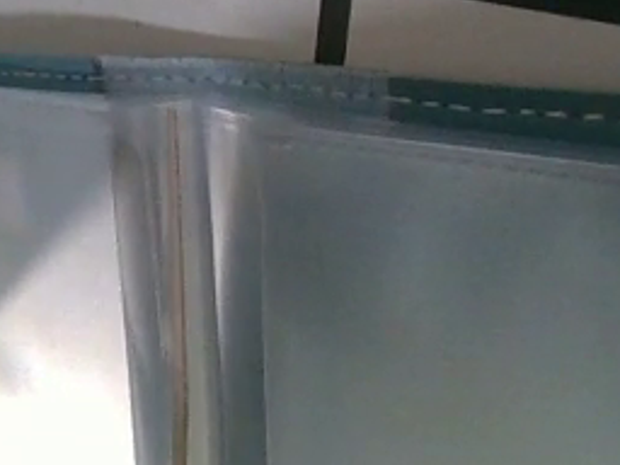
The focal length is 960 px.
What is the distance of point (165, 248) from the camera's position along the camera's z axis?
11.8 centimetres

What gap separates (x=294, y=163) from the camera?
105 millimetres

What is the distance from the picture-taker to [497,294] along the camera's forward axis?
0.311 ft

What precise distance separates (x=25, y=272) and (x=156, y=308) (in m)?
0.02

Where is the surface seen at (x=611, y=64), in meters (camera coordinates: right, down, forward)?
(0.026, -0.015, 0.088)

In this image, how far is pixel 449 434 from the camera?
102 millimetres

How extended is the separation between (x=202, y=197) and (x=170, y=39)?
0.070ft

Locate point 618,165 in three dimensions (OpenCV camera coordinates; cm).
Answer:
(2.5, -0.6, 8.5)

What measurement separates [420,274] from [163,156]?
0.115 feet

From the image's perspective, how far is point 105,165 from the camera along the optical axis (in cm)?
11.8

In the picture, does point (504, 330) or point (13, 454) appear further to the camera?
point (13, 454)

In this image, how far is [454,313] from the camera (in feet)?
0.32

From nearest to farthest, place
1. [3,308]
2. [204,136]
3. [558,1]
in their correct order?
1. [558,1]
2. [204,136]
3. [3,308]

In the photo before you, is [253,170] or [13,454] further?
[13,454]

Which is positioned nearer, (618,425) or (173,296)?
(618,425)

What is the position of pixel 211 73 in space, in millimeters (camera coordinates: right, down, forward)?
(-12, -19, 114)

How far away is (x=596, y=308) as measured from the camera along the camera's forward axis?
0.09 m

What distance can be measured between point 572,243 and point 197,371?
0.05m

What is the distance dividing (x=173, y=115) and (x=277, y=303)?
0.084 ft

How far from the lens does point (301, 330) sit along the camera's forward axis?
4.33 inches

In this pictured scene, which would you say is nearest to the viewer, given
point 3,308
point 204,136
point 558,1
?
point 558,1

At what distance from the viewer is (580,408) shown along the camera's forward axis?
9.3 cm
